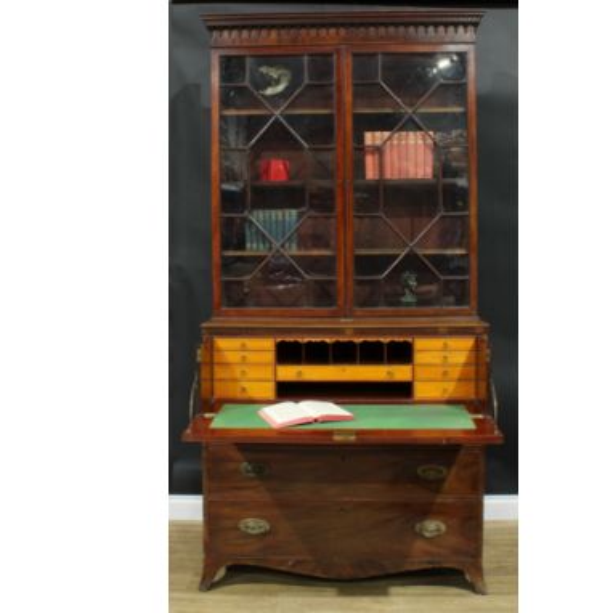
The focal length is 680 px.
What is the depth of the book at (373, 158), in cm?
307.6
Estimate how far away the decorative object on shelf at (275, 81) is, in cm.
305.9
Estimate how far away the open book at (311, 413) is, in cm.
273.3
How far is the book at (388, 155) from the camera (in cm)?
307.6
